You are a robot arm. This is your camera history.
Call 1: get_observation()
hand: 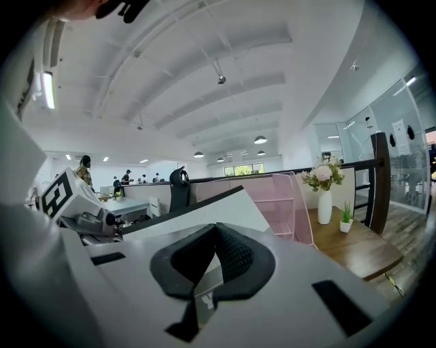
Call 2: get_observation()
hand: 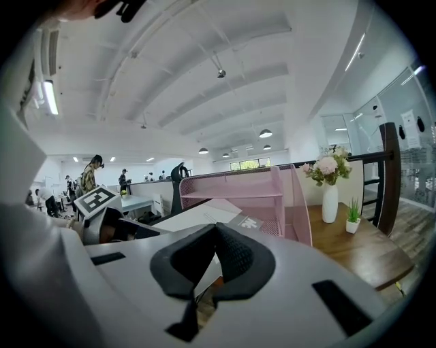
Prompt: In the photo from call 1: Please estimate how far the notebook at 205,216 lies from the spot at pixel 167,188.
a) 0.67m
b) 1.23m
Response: b

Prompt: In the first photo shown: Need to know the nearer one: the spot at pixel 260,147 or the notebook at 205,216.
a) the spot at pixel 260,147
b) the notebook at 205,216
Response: b

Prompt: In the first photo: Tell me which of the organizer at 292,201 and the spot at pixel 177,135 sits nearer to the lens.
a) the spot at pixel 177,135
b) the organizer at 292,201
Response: b

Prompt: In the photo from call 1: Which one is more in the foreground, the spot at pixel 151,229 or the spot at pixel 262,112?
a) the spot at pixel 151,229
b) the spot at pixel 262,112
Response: a

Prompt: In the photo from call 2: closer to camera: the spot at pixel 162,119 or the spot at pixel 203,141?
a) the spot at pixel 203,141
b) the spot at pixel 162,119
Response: b

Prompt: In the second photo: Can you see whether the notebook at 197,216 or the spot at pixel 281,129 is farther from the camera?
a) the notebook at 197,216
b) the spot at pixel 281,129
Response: b

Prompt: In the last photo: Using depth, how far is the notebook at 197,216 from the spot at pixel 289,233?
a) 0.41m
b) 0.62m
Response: a

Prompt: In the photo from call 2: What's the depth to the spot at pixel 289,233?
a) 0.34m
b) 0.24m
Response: a

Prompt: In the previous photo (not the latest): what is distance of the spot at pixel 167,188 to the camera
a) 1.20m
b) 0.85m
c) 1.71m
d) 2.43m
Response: a

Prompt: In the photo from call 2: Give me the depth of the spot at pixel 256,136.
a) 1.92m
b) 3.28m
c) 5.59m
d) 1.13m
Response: c

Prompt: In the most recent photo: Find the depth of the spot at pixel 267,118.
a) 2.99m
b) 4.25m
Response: b

